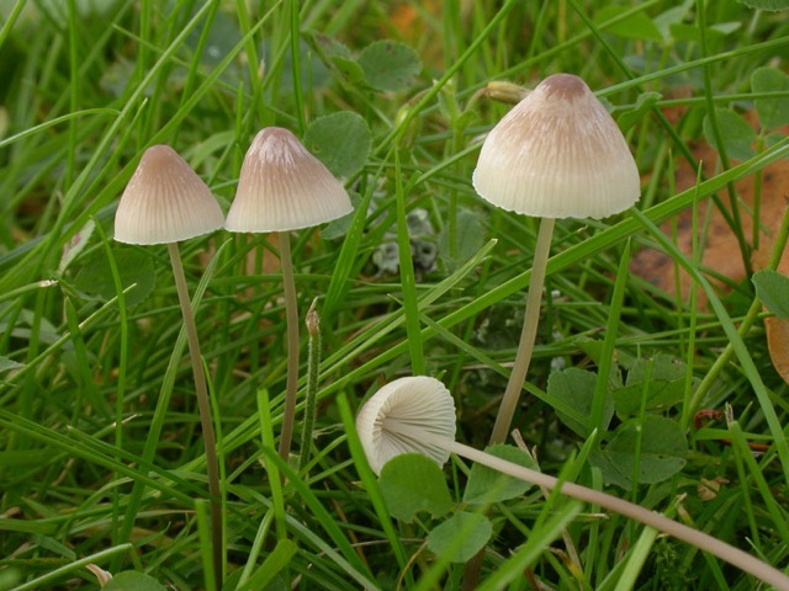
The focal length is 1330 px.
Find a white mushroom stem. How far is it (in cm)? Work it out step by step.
Pixel: (202, 405)
Edges: (175, 243), (220, 587)
Size in the image = √((220 - 175)² + (587 - 243)²) = 347 px
Real size ≈ 4.3 cm
Depth = focal length · real size / size in the image = 1330 · 4.3 / 347 = 16.5 cm
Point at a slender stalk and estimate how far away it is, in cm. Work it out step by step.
Pixel: (290, 345)
Edges: (285, 232), (285, 461)
Size in the image = 461 - 232 = 229 px
Real size ≈ 2.9 cm
Depth = focal length · real size / size in the image = 1330 · 2.9 / 229 = 16.8 cm
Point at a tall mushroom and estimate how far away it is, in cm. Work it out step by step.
Pixel: (170, 223)
Edges: (155, 145), (218, 585)
Size in the image = √((218 - 155)² + (585 - 145)²) = 444 px
Real size ≈ 5.3 cm
Depth = focal length · real size / size in the image = 1330 · 5.3 / 444 = 15.9 cm
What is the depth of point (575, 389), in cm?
17.1
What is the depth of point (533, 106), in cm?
14.9
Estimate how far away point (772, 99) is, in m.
0.203
